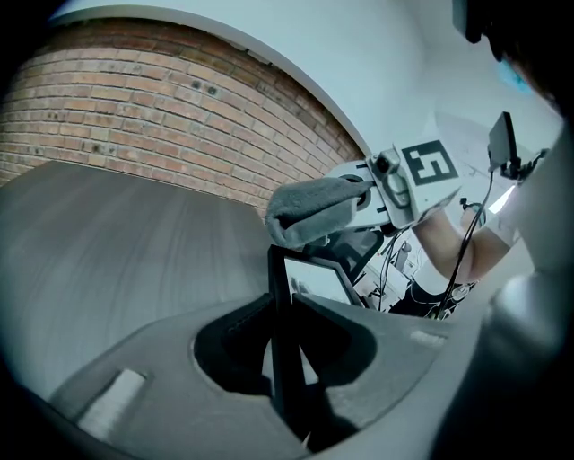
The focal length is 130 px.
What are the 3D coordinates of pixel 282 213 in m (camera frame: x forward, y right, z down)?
(0.155, -0.004, -0.018)

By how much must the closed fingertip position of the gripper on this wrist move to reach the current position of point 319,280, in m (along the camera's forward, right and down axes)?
(0.037, 0.031, 0.006)

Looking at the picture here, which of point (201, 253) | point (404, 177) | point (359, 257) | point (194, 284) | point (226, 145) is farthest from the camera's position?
point (359, 257)

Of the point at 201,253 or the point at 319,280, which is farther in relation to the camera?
the point at 201,253

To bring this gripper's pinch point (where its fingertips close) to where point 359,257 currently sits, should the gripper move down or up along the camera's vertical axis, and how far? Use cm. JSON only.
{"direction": "down", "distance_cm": 13.7}

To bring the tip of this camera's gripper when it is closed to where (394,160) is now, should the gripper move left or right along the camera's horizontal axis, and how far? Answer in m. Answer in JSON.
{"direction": "right", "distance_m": 0.118}

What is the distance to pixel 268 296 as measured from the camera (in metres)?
0.10

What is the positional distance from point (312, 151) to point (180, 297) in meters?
0.89

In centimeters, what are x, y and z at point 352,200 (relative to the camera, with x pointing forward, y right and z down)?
(14.5, 7.7, -3.3)

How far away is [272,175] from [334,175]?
0.62 meters

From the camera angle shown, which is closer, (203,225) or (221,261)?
(221,261)

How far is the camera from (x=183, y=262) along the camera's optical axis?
0.874 ft

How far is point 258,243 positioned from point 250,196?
365mm

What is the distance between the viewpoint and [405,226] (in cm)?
13.5

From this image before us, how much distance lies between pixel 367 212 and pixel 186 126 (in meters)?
0.72

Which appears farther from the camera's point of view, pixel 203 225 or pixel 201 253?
pixel 203 225

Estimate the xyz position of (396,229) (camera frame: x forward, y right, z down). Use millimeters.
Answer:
(146, 143, 0)

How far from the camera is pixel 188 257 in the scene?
0.29 meters

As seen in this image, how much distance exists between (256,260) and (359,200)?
13.12 inches

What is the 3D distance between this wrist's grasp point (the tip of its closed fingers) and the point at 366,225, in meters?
0.12

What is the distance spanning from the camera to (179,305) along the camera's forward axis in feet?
0.63

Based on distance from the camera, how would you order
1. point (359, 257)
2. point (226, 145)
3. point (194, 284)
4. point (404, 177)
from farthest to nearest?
point (359, 257)
point (226, 145)
point (194, 284)
point (404, 177)

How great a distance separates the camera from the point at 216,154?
0.55m

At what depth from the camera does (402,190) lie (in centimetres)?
13.3

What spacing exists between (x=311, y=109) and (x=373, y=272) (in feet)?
3.77

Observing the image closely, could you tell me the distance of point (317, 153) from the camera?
0.77 m

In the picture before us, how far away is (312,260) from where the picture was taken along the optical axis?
170mm
